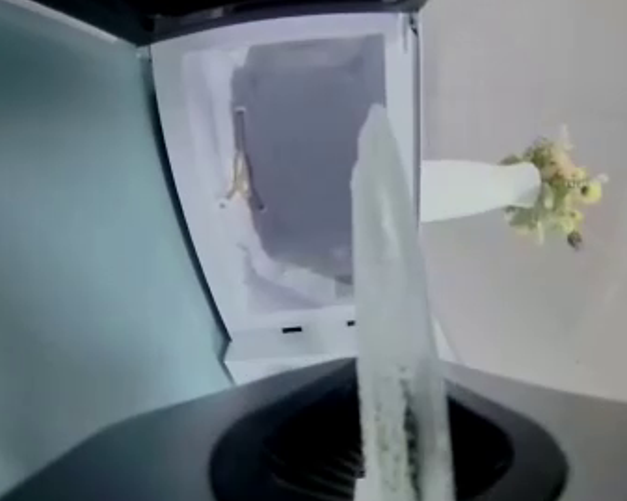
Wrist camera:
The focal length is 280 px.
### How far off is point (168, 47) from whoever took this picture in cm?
around 19.8 centimeters

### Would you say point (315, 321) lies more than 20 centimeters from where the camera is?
yes

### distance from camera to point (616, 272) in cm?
around 167.4 centimeters

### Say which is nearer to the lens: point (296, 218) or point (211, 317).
point (211, 317)

